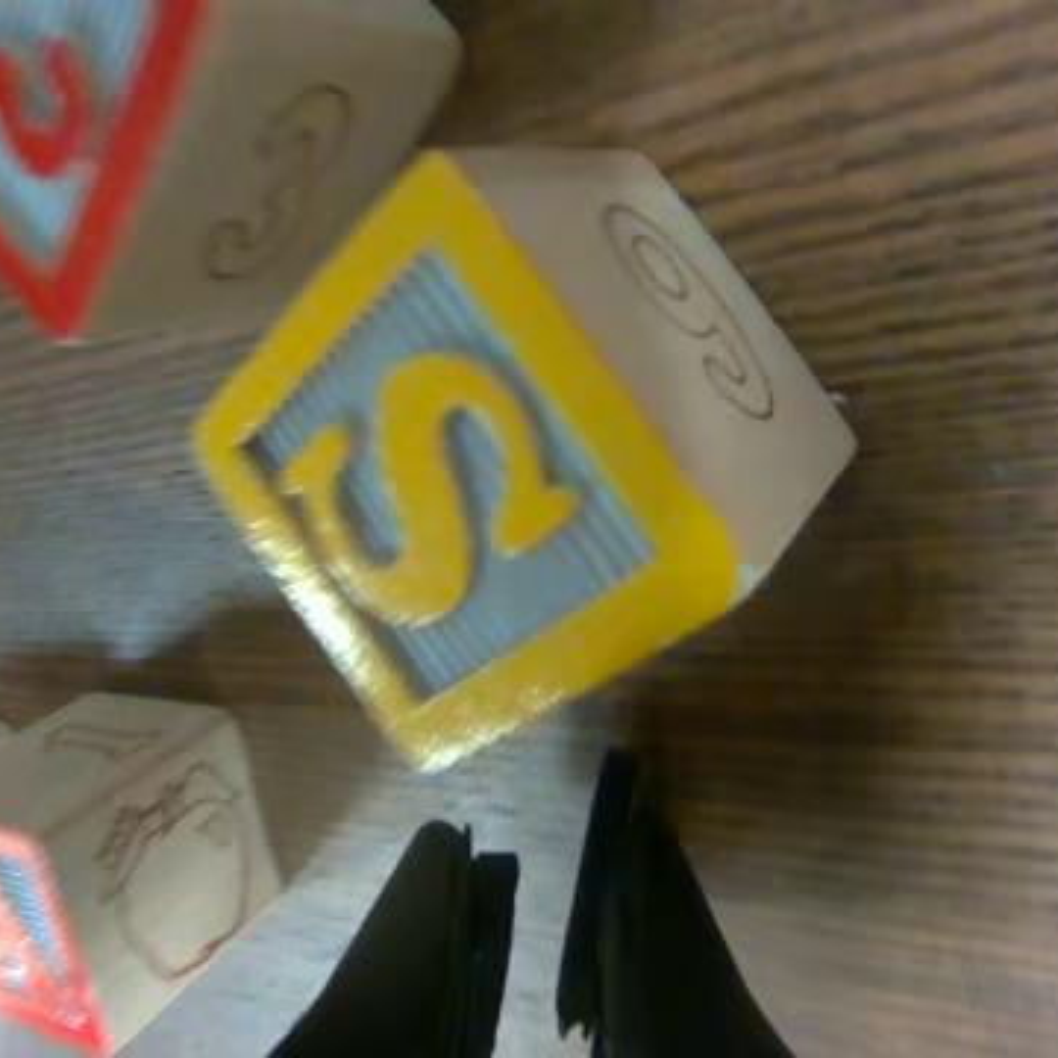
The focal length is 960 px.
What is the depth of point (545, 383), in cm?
5.5
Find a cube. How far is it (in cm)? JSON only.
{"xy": [89, 856], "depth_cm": 10.9}
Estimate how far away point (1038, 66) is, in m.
0.06
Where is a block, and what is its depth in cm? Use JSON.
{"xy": [527, 445], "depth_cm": 5.6}
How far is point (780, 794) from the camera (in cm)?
9.1
